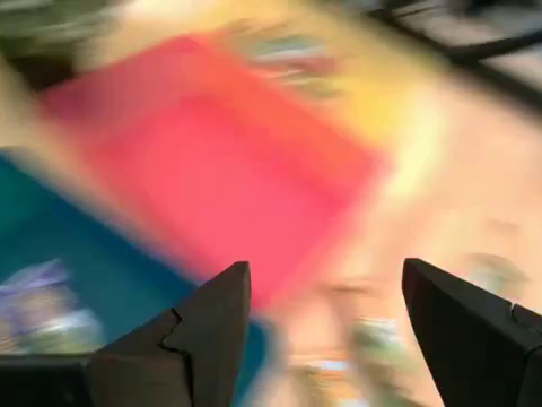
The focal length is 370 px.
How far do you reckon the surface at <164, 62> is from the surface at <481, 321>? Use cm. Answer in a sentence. Measured point to point, the surface at <164, 62> and the surface at <481, 321> are 38.6cm apart.
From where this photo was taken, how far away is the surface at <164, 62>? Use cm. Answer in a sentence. Looking through the camera, the surface at <164, 62> is about 38.1cm away.
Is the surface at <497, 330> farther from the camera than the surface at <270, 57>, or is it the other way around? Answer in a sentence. As for the surface at <497, 330> and the surface at <270, 57>, the farther away is the surface at <270, 57>.
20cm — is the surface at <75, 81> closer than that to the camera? no
